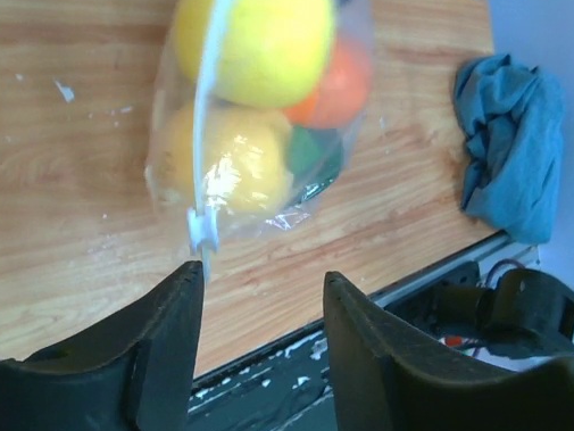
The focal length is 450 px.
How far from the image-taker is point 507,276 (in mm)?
471

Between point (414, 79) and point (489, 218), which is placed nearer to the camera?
point (414, 79)

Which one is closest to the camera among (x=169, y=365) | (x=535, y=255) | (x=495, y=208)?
(x=169, y=365)

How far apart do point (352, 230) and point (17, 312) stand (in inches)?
12.37

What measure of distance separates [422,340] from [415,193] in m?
0.47

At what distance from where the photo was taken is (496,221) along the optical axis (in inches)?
23.75

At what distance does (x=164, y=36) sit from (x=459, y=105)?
0.41m

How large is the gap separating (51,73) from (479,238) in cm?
56.5

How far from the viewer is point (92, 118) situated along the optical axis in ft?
0.99

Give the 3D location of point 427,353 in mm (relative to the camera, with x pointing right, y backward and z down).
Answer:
(26, -82, 25)

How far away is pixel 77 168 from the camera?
0.29 metres

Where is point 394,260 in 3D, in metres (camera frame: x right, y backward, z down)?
(0.122, -0.511, 0.052)

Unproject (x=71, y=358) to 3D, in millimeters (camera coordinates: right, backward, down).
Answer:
(-35, -69, 23)

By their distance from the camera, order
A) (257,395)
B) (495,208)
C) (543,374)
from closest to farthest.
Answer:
(543,374)
(257,395)
(495,208)

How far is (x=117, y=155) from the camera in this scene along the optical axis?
0.31m

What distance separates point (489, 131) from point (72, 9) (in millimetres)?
520

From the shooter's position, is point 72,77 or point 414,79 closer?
point 72,77

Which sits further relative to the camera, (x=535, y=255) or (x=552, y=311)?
(x=535, y=255)

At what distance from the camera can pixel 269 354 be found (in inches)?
15.54

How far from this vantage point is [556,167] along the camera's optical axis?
0.62 metres

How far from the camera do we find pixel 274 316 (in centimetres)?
39.7

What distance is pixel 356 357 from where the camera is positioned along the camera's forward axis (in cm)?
9.6

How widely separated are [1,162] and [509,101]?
0.57 meters
